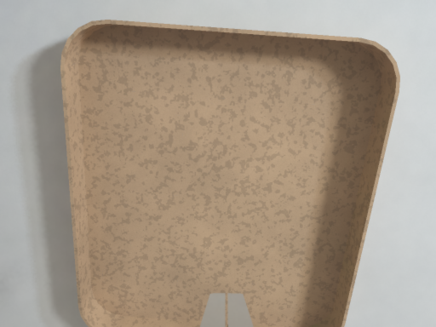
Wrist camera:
Can you tell how far the tray located at 221,170 is from the camera? Answer: about 25.0cm
Can you tell how far the spot at pixel 413,33 is from the camera? Answer: about 22.2cm
Can you tell how far the spot at pixel 162,111 is from the camera? Answer: about 23.7cm
Can you tell how far the spot at pixel 384,286 is from the camera? Answer: about 28.3cm
Can you tell how far the spot at pixel 185,13 is from the camera? Answer: about 22.0cm
Can you tell how far the spot at pixel 139,121 is from the camera? Answer: about 24.0cm
